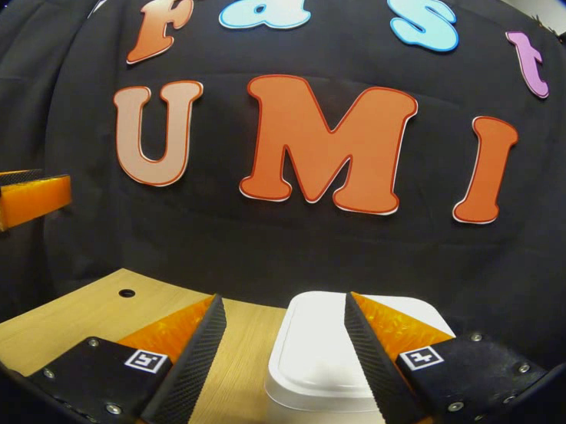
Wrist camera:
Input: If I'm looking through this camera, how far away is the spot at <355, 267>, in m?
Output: About 0.567 metres
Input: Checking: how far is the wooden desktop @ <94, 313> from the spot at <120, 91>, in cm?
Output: About 69.4 centimetres
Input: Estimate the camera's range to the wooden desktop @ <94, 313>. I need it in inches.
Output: About 17.7 inches
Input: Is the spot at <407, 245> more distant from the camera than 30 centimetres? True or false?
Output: True
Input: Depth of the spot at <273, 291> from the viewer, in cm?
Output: About 63.9 centimetres
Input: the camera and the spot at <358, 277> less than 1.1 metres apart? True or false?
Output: True
